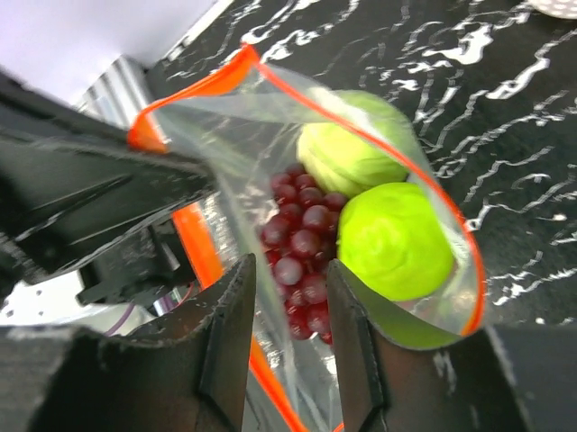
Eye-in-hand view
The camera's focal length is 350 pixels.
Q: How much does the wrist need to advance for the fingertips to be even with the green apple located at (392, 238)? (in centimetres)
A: 4.4 cm
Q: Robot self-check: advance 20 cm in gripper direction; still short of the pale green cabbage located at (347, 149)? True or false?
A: false
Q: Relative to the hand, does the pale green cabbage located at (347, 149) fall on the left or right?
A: right
